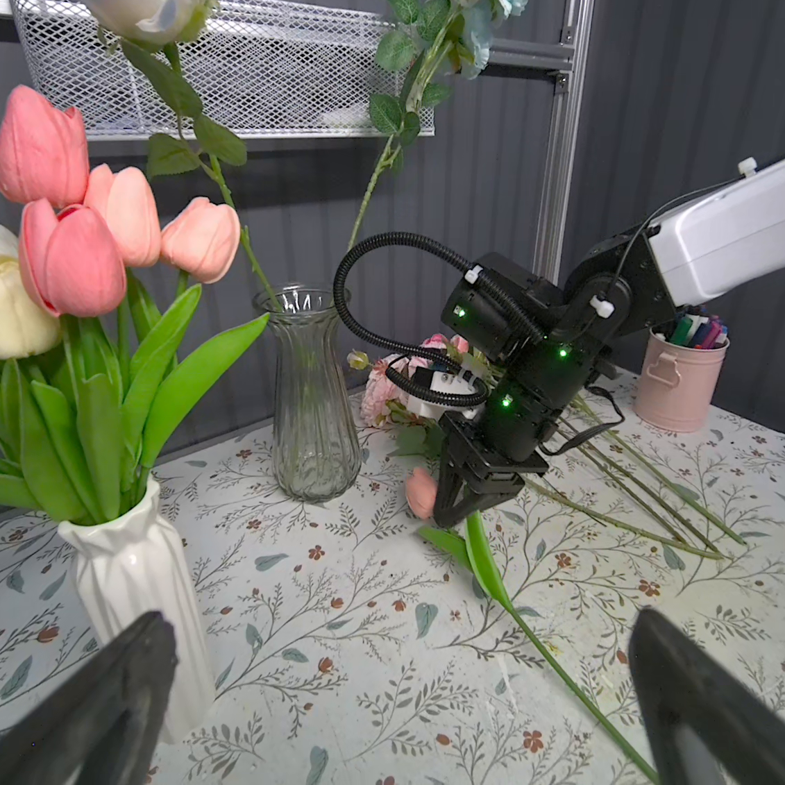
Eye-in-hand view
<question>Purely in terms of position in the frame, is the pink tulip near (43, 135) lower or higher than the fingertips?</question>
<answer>Higher.</answer>
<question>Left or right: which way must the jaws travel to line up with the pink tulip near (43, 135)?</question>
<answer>Left.</answer>
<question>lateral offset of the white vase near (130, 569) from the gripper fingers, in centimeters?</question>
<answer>14.9 cm left.</answer>
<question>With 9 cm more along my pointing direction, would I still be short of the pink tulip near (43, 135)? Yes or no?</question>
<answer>Yes.</answer>
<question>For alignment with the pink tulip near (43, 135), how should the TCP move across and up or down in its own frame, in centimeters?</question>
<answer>15.0 cm left and 8.1 cm up.</answer>
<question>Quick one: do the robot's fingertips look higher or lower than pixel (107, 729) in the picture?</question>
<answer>Higher.</answer>
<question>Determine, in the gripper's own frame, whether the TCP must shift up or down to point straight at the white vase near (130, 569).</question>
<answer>Down.</answer>
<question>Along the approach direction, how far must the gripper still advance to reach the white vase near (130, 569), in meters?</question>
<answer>0.123 m.</answer>
